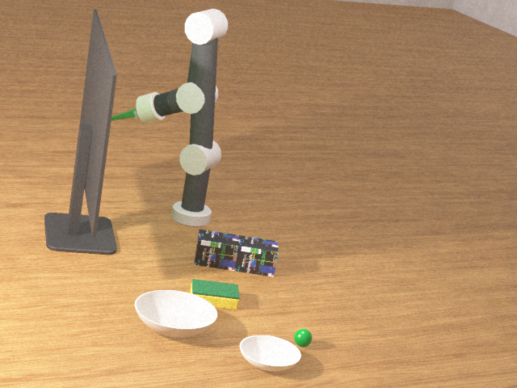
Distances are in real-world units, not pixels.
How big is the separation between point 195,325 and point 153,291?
12.3 cm

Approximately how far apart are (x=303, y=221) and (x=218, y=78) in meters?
1.436

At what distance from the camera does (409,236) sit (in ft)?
10.557

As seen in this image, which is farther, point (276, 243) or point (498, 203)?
point (498, 203)

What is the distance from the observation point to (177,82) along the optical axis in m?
4.328

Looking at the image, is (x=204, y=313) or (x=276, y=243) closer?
(x=204, y=313)

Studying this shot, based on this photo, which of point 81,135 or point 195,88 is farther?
point 195,88

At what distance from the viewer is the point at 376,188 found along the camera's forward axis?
140.02 inches

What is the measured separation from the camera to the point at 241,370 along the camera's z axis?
2339 millimetres

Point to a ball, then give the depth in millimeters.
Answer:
(303,337), 2459 millimeters

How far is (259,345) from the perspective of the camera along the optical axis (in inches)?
95.40

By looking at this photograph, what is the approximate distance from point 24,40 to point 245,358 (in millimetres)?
2547

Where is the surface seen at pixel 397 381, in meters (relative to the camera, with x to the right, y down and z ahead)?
(0.292, 0.395, 2.409)

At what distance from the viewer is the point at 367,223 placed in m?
3.259

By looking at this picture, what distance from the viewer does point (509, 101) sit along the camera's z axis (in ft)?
16.238

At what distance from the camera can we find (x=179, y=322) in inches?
97.66

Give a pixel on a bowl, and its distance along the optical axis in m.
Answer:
[175, 313], 2.510 m

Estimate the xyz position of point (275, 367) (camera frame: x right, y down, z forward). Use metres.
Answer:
(0.035, 0.352, 2.319)

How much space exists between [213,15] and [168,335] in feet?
2.896
